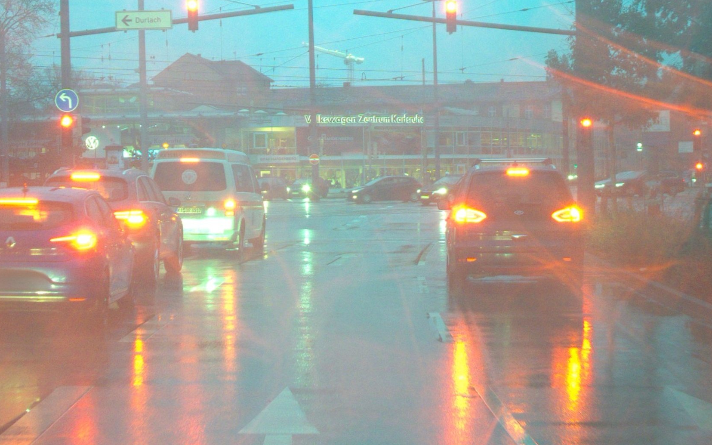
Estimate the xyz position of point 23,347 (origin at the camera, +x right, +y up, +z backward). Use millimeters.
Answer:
(-3191, -1192, -14126)

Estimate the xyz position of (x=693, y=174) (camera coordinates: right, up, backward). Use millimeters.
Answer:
(3357, 472, -14670)

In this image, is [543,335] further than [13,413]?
Yes

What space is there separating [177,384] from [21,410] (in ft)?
83.1

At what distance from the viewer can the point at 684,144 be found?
14.7m

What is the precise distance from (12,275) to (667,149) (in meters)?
6.58

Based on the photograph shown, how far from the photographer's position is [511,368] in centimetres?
1932

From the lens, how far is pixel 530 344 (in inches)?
762

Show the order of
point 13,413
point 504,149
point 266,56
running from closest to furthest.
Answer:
point 13,413 < point 504,149 < point 266,56

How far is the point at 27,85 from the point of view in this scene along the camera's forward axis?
38.7 meters

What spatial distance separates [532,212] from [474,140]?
122cm

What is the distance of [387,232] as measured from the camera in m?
19.5

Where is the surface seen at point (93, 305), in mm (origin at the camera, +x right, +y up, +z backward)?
(-2555, -798, -14328)

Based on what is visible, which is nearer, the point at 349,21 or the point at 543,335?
the point at 543,335

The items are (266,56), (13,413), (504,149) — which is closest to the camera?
(13,413)

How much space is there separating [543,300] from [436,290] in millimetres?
1413

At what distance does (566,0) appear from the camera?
14.9 m

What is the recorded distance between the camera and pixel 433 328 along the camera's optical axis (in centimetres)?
1948

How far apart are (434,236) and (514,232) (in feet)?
3.43

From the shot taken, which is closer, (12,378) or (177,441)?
(12,378)

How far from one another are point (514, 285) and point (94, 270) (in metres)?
6.87

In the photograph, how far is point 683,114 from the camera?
14729mm

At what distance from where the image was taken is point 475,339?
1950 centimetres
